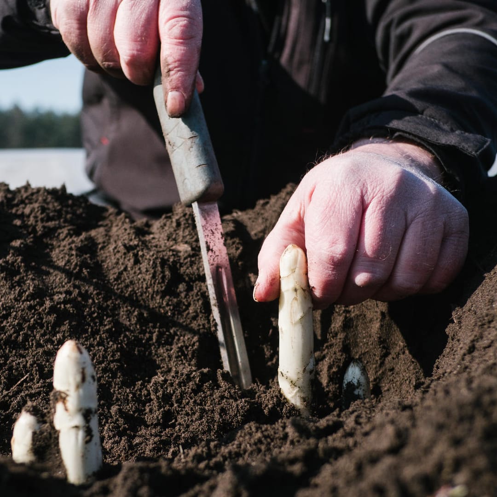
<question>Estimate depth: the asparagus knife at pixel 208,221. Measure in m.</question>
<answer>0.34 meters</answer>
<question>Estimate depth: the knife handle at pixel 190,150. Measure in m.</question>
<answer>0.33 meters</answer>
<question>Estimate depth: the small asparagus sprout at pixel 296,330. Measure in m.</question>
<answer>0.30 meters</answer>
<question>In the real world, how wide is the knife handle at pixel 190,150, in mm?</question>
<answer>23 millimeters</answer>
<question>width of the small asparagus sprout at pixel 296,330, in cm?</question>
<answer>2 centimeters</answer>
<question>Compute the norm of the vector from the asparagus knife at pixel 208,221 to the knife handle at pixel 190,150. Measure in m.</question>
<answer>0.04 meters</answer>
